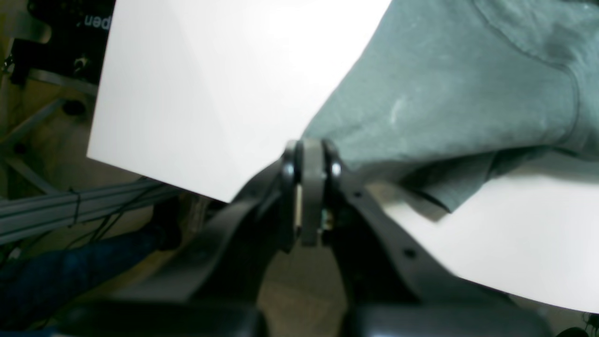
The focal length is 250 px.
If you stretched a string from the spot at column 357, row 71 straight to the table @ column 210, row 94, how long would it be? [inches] 5.1 inches.
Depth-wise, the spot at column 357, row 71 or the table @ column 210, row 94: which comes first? The spot at column 357, row 71.
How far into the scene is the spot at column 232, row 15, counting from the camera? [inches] 8.6 inches.
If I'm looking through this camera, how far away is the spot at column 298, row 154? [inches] 4.2 inches.
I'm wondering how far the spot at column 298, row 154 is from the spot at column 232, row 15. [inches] 7.0 inches.
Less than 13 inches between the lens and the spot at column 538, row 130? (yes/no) Yes.
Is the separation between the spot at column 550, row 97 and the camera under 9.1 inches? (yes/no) Yes.
